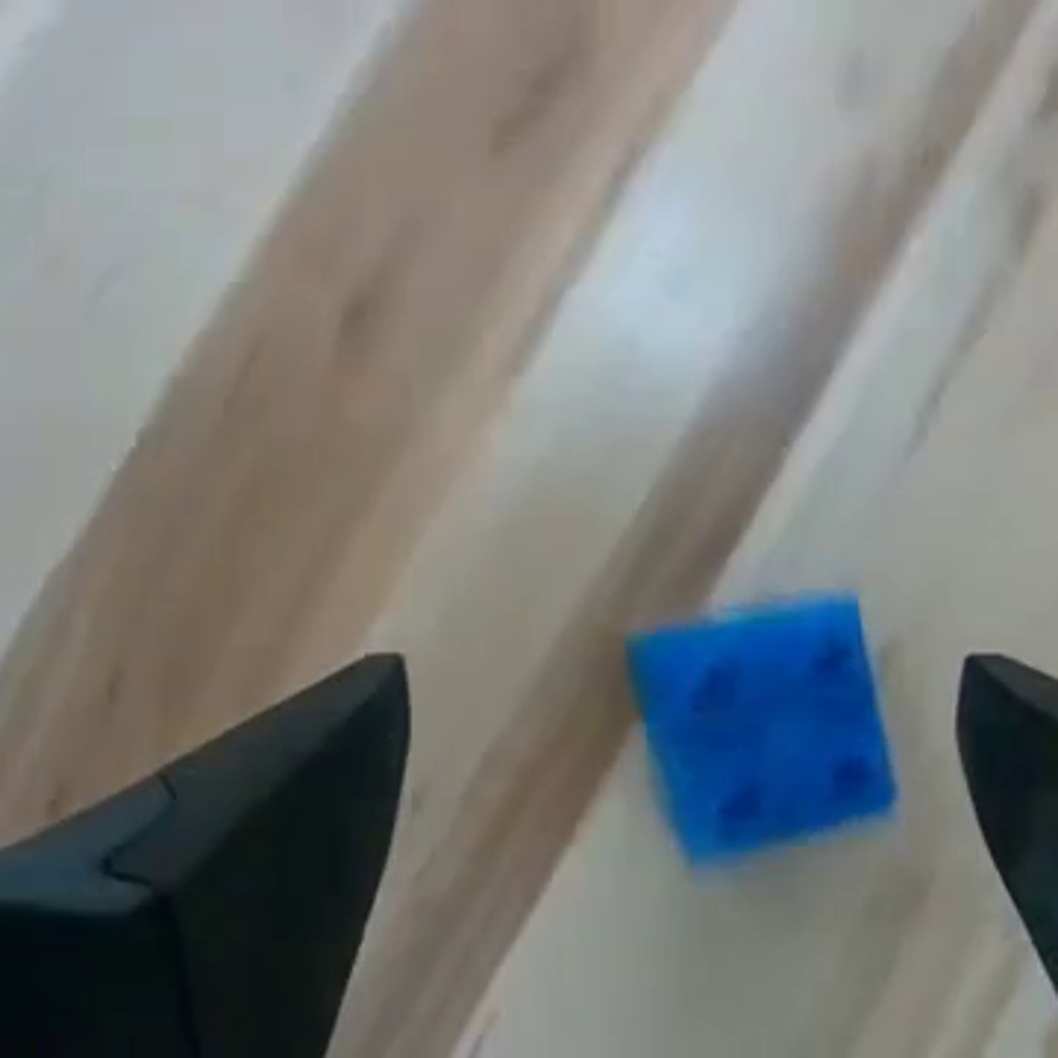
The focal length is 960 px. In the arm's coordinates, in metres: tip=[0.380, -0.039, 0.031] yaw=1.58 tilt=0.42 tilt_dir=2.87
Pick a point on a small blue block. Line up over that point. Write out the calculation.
Small blue block: pixel (762, 721)
Where the gripper would land: (657, 682)
Offset right in the picture ≈ 0.015 m
Offset up in the picture ≈ -0.005 m
Picture right, in the arm's axes = (cos(yaw), sin(yaw)) = (cos(1.58), sin(1.58)) = (-0.009, 1.000)
Picture up, in the arm's axes = (-sin(yaw), cos(yaw)) = (-1.000, -0.009)
Move = offset right × picture right + offset up × picture up = 0.015 × (-0.009, 1.000) + (-0.005) × (-1.000, -0.009) = (0.005, 0.015) m
New position = tip + move = (0.380, -0.039) + (0.005, 0.015) = (0.385, -0.024) m
Distance to move = √(0.005² + 0.015²) = 0.016 m
Lined up already (within 0.02 m)? 0.016 < 0.02, so yes
